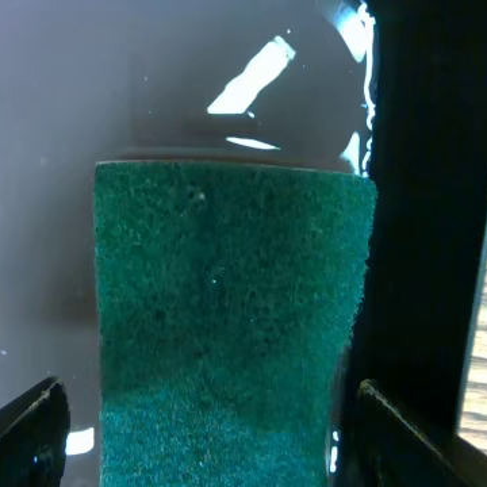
To center the sponge at 233,238 on the tool axis, the gripper moves 0 cm right and 4 cm up.
The distance from the camera to the sponge at 233,238 is 8 cm.
